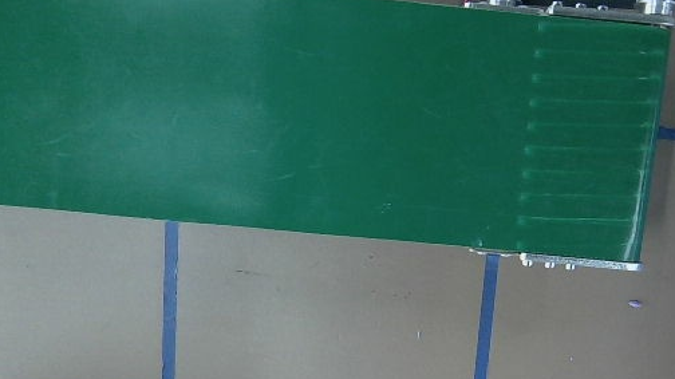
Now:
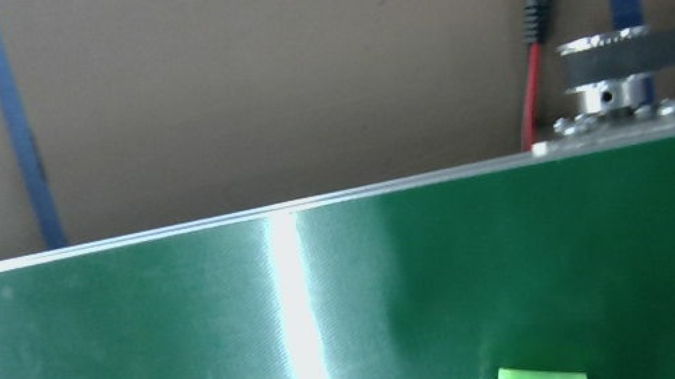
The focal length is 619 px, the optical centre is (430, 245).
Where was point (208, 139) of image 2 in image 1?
out of view
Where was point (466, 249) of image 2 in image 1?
[425, 39]
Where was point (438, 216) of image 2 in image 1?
[417, 20]
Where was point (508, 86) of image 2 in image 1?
out of view
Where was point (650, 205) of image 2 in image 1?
[504, 41]
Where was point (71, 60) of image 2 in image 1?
out of view
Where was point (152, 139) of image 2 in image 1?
out of view
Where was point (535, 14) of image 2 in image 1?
out of view
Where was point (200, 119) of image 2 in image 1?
out of view
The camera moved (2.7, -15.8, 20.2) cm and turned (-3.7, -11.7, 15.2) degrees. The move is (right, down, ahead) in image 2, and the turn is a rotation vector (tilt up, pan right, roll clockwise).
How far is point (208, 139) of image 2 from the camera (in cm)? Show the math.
Match in image 1: out of view, so can't triangulate
Depth by eye ~ 24.5 cm
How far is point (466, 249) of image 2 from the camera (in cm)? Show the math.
Match in image 1: (425, 39)
Lens distortion: small
Corrected for the turn = (425, 39) rotated by (3.7, 11.7, -15.2) degrees = (491, -17)
Shift in y = -17 - 249 = -266 px
Pixels from centre = -17 - 245 = -262 px
Depth = (focal length * move down - pixels from centre * move ahead) / shift = (619 * (-15.8) - (-262) * 20.2) / (-266) = (-9780.2 - (-5292.4)) / (-266) = -4487.8 / (-266) = 16.9 cm
